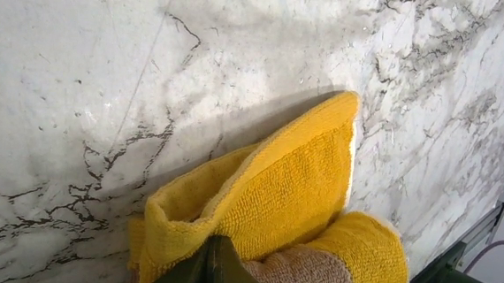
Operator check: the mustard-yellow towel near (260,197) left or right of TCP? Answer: I'd say right.
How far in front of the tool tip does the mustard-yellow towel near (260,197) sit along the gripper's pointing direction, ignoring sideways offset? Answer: 14 millimeters along the approach axis.
